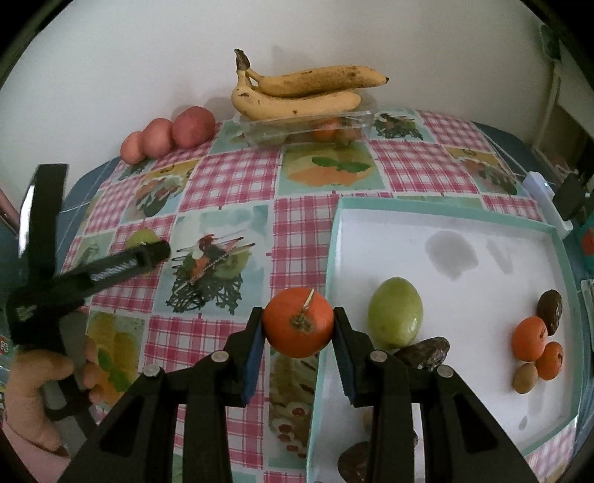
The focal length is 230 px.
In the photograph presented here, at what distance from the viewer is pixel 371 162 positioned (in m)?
0.252

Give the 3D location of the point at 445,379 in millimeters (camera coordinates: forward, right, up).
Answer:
(60, 54, -45)

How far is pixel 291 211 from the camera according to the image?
0.748ft

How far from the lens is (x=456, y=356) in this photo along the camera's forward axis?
13.5 cm

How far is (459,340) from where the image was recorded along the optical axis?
141 mm

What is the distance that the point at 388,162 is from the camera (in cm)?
25.0

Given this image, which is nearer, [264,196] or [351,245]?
[351,245]

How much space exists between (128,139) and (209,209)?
31.8cm

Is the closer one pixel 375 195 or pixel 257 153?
pixel 375 195

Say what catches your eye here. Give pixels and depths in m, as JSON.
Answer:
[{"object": "orange fruit", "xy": [299, 322], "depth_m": 0.102}, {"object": "tray", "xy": [464, 219], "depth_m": 0.178}]

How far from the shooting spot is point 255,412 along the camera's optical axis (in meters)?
0.141

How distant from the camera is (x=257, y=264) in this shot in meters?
0.206

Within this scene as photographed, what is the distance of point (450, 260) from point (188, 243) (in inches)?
10.51

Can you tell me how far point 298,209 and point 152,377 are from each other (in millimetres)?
196

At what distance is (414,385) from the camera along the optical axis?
6.6 cm

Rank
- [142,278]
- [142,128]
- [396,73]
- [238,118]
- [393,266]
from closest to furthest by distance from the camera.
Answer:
[393,266], [142,278], [238,118], [396,73], [142,128]

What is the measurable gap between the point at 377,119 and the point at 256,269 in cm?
32.5

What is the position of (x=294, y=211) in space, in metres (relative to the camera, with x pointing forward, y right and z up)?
(0.227, -0.001, 0.044)
